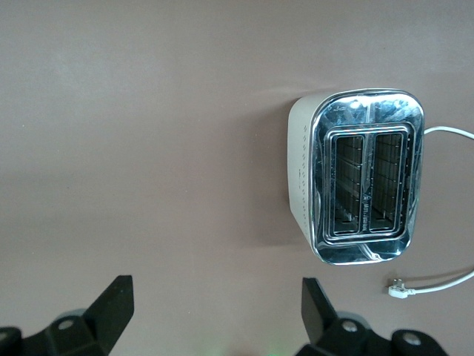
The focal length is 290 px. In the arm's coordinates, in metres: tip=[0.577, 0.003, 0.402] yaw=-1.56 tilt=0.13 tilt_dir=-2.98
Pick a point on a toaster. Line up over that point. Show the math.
Toaster: pixel (363, 175)
Where the gripper would land: (226, 160)
Error right in the image ≈ 0.186 m
Error up in the image ≈ 0.008 m (measured parallel to the ground, though from here the point appears below the landing spot)
Image right, in the arm's axes = (cos(yaw), sin(yaw)) = (cos(-1.56), sin(-1.56)) = (0.011, -1.000)
Image up, in the arm's axes = (-sin(yaw), cos(yaw)) = (1.000, 0.011)
Move = error right × image right + error up × image up = 0.186 × (0.011, -1.000) + 0.008 × (1.000, 0.011) = (0.010, -0.186) m
Target = tip + move = (0.577, 0.003) + (0.010, -0.186) = (0.587, -0.183) m
Distance to move = √(0.010² + (-0.186)²) = 0.186 m
Lined up to begin with (within 0.02 m)? 0.186 ≥ 0.02, so no
